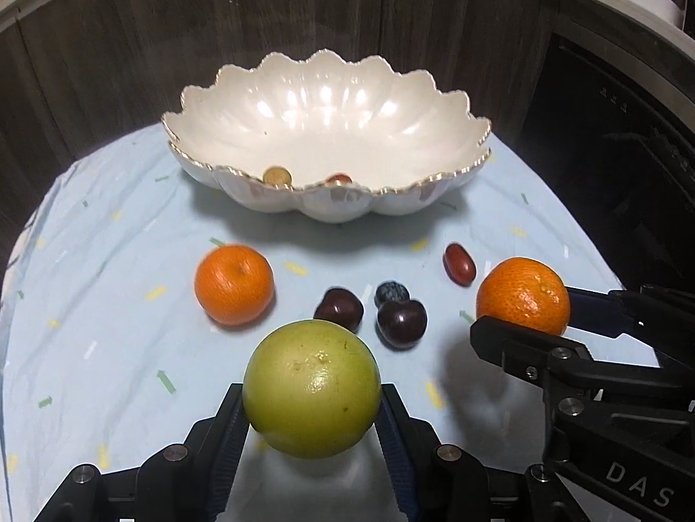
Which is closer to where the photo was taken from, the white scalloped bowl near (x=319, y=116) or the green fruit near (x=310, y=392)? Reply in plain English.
The closer one is the green fruit.
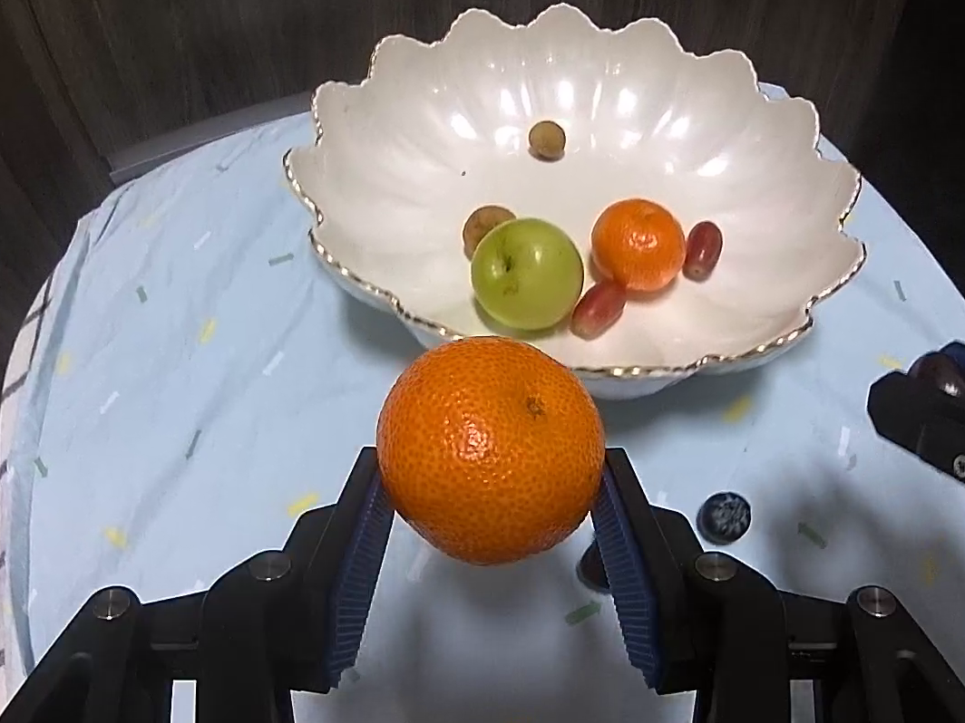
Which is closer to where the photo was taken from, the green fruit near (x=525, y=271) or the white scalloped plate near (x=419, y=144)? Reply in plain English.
The closer one is the green fruit.
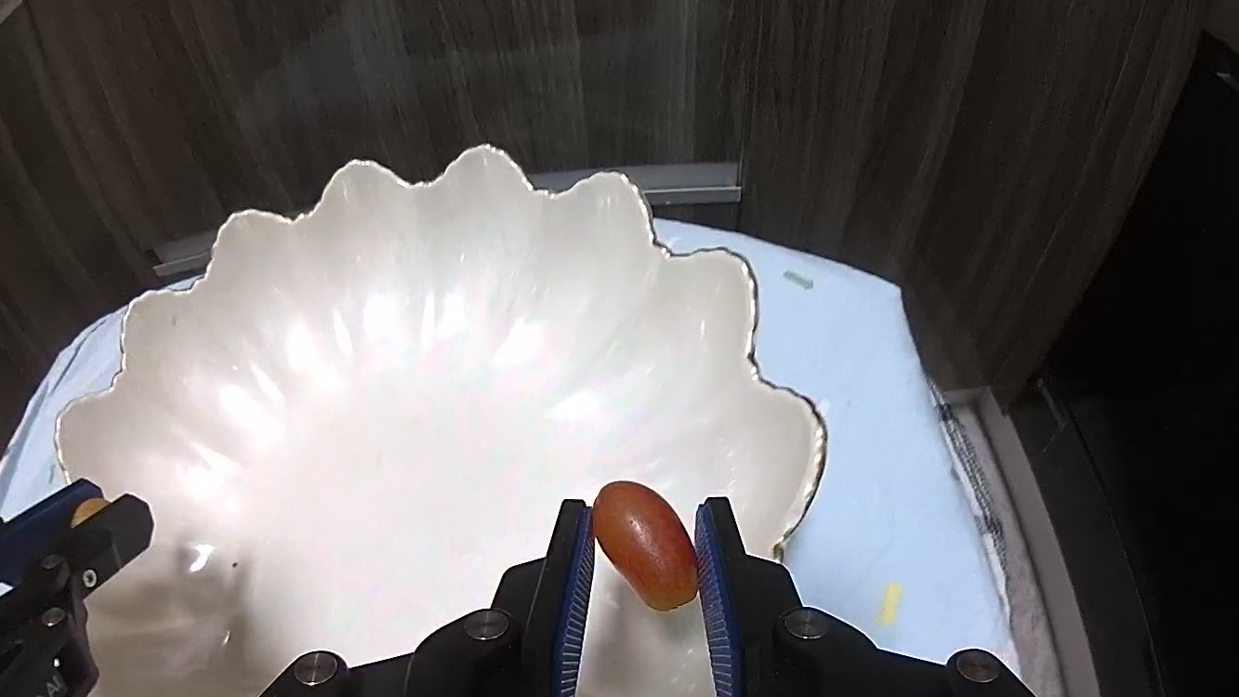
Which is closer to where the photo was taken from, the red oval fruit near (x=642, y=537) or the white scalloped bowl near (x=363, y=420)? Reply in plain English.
The closer one is the red oval fruit.
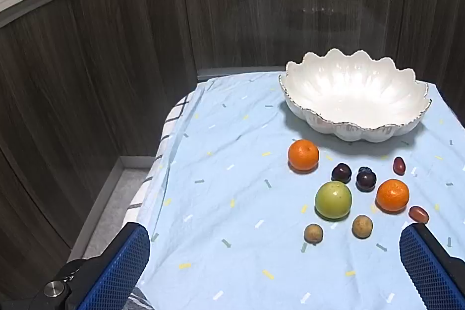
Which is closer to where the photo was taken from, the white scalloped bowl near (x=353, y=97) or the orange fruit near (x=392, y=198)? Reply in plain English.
The closer one is the orange fruit.
